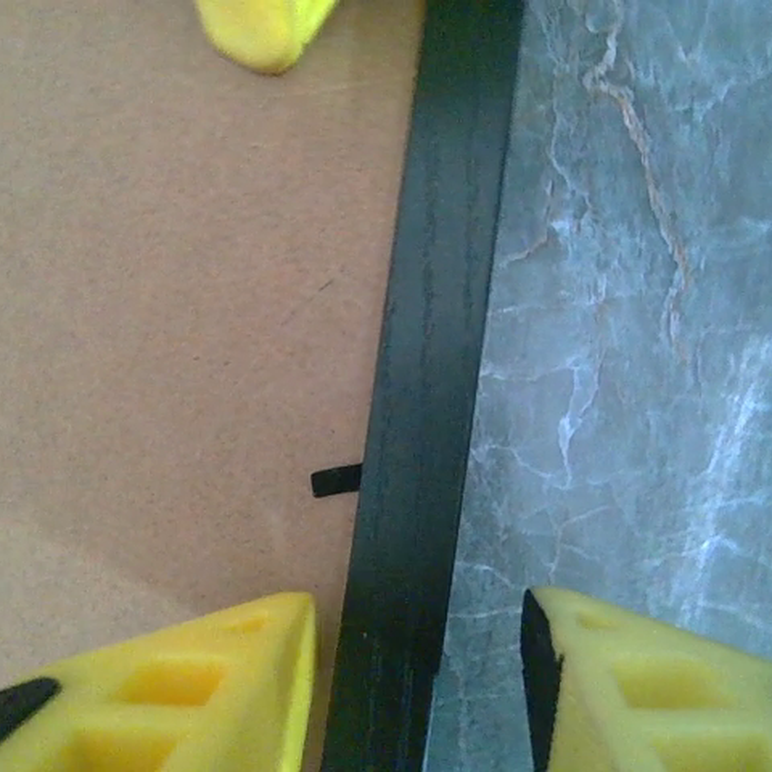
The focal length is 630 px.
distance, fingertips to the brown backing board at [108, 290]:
9.8 centimetres
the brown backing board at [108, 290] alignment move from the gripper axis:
left: 6.7 centimetres / up: 3.1 centimetres
